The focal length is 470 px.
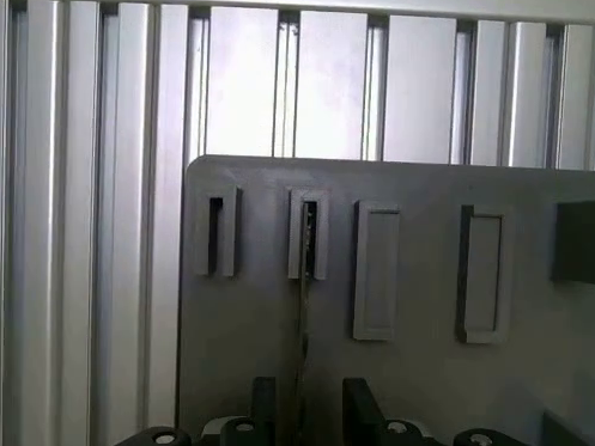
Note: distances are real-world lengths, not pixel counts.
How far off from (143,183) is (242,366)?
9.2 centimetres

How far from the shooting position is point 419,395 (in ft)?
0.67

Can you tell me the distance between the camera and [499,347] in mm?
208

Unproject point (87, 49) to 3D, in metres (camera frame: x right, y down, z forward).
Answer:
(-0.093, -0.077, 0.208)

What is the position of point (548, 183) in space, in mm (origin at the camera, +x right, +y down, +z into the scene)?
(109, -17, 211)

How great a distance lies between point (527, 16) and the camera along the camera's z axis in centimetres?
21.9

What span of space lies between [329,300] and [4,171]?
15.5cm

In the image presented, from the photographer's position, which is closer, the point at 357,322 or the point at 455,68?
the point at 357,322

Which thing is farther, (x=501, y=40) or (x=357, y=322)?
(x=501, y=40)

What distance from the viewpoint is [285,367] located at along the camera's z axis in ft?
0.67

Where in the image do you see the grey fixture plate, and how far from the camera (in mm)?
[252, 325], 202 mm

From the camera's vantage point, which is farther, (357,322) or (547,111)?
(547,111)

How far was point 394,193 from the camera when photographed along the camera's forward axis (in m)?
0.21

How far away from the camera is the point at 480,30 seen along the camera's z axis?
218 mm

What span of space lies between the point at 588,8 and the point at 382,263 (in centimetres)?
15.0

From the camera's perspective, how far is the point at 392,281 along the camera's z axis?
198 mm

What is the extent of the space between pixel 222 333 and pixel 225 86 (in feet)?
0.36

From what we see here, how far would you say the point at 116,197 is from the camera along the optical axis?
0.680 ft
